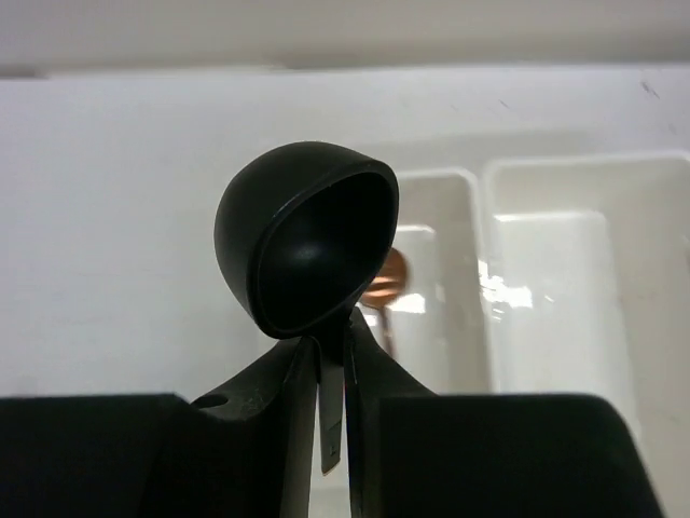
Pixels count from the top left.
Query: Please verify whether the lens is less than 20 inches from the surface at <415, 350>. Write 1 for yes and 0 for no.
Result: 1
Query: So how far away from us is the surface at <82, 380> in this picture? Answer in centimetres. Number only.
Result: 33.4
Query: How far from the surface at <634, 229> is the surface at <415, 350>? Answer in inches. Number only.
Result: 7.4
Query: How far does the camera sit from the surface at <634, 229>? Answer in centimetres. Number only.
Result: 31.7
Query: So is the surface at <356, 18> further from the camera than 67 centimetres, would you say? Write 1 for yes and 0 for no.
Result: 0
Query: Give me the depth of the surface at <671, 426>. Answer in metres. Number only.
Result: 0.294
